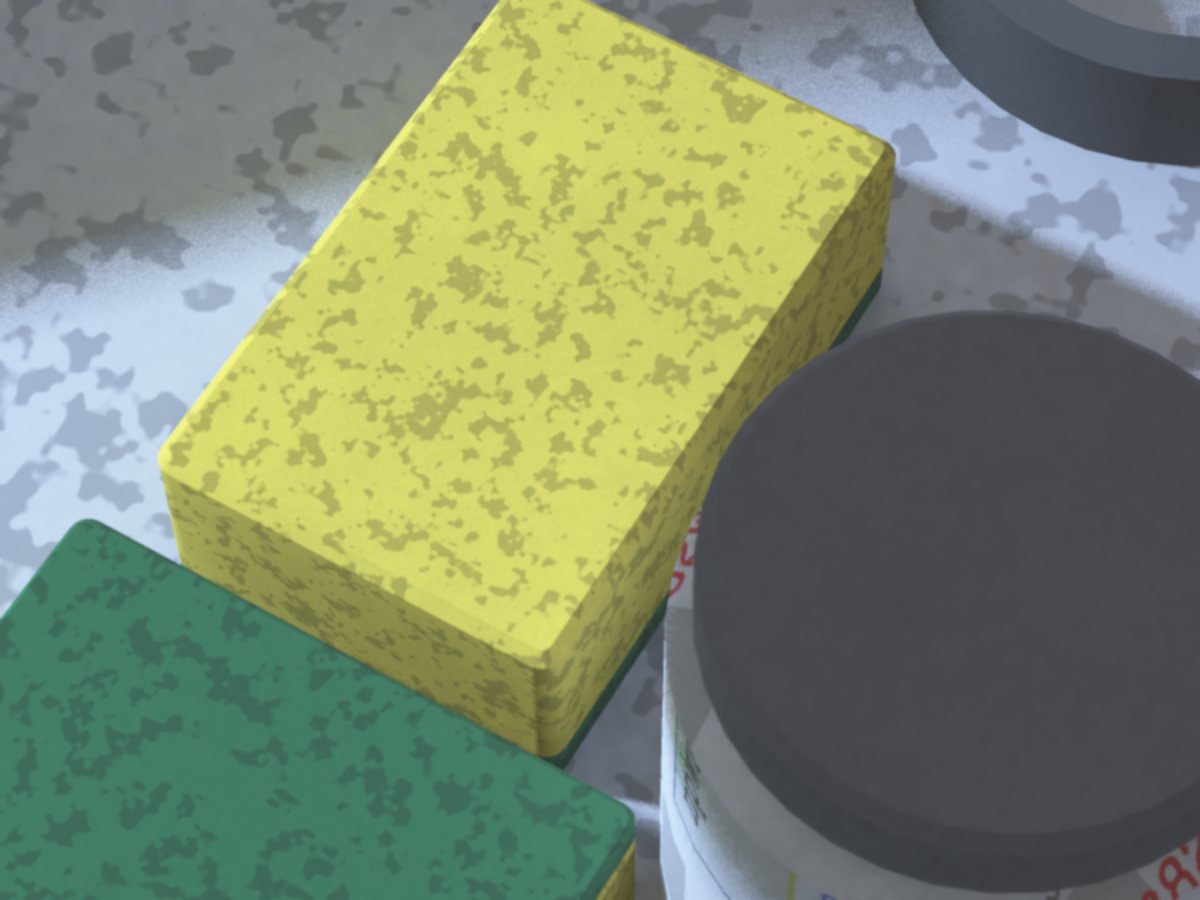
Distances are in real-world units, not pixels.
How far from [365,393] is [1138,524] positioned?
0.460 ft

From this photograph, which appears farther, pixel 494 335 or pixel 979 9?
pixel 979 9

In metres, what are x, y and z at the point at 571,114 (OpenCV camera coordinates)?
(-0.004, -0.052, 0.556)

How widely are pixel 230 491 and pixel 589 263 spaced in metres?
0.066

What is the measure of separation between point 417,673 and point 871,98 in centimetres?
13.9

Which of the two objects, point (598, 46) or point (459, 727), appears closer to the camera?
point (459, 727)

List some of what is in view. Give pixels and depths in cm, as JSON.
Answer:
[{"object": "sponge", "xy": [528, 363], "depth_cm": 53.3}]

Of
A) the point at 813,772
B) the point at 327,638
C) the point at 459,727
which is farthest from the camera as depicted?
the point at 327,638

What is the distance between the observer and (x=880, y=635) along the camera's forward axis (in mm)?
427

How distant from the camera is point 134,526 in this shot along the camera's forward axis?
564mm

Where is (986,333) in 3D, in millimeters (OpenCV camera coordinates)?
(49, -15, 448)

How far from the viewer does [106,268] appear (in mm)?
589

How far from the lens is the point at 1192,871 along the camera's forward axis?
43.1 cm

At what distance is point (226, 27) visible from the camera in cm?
61.4

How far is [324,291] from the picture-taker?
0.539m

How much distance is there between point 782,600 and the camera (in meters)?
0.429

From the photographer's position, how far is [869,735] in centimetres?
42.0

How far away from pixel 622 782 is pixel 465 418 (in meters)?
0.061
